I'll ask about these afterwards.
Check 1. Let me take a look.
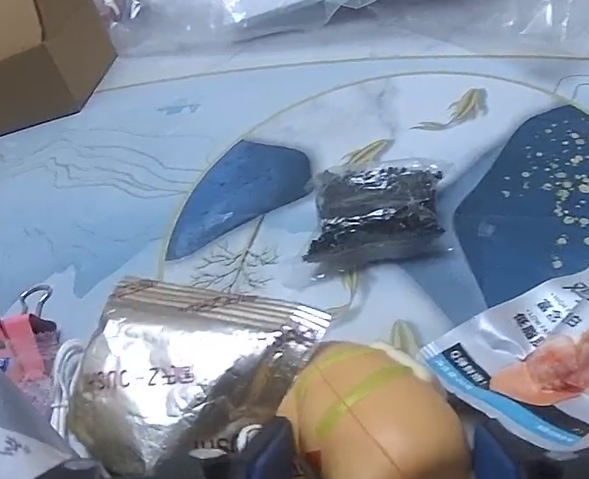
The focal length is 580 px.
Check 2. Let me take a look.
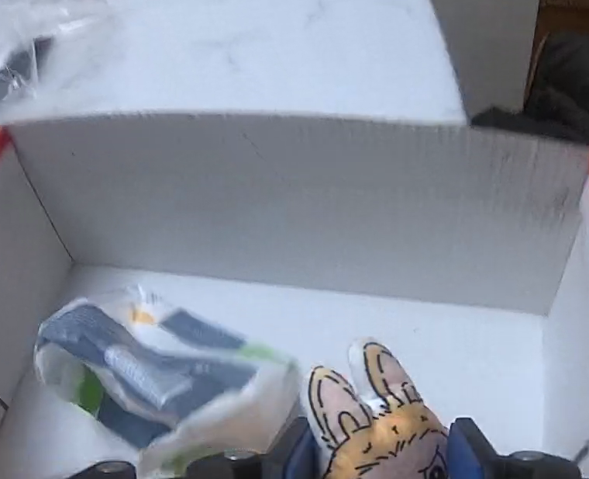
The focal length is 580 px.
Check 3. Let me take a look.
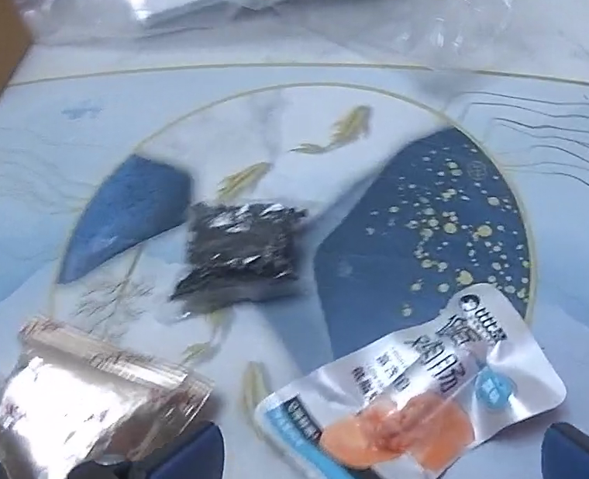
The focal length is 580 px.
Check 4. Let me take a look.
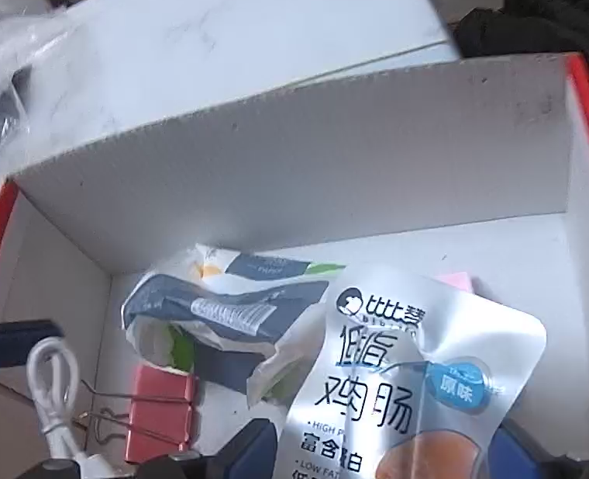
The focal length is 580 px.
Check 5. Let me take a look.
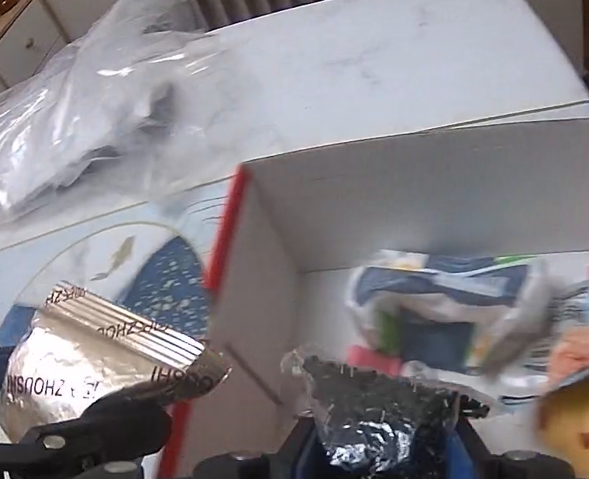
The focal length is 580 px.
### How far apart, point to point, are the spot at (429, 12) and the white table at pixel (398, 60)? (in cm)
Straight line: 9.6 centimetres.

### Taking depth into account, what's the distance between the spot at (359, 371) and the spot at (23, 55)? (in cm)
Approximately 136.8 centimetres.

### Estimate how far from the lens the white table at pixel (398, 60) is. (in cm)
Somewhere near 54.2 centimetres.

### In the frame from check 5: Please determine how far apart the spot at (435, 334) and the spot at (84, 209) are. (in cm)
Around 40.3 centimetres.

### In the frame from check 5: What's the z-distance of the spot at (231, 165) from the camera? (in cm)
Approximately 52.3 centimetres.

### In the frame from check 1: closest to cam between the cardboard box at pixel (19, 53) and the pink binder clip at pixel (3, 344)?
Looks like the pink binder clip.

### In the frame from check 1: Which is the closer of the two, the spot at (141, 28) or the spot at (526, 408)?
That's the spot at (526, 408).

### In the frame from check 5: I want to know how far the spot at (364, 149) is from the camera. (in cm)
The camera is 31.4 centimetres from the spot at (364, 149).

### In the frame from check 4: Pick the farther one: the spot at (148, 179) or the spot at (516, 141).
That would be the spot at (148, 179).

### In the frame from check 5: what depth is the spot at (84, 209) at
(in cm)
That's 57.2 centimetres.

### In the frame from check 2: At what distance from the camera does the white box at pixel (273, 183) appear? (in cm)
25.7 centimetres or so.

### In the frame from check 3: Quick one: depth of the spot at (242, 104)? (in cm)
The camera is 35.9 centimetres from the spot at (242, 104).

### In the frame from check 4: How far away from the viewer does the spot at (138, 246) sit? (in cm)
I'd estimate 33.3 centimetres.

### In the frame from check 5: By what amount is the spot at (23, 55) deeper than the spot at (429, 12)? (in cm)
Just about 64.8 centimetres.

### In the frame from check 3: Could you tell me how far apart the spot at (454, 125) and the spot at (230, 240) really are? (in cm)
My estimate is 14.7 centimetres.

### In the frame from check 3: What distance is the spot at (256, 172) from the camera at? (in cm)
32.2 centimetres, roughly.

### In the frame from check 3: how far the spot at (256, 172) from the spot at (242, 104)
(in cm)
Best guess: 6.2 centimetres.

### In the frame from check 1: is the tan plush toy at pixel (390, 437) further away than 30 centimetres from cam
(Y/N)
N

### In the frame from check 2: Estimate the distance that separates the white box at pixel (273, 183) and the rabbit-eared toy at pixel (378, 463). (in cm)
They're about 15.4 centimetres apart.

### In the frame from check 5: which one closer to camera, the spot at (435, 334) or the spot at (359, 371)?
The spot at (359, 371) is nearer.

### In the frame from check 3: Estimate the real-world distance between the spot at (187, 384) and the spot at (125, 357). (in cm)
~3.1 centimetres

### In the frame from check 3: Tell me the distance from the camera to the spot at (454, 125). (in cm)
Approximately 31.9 centimetres.

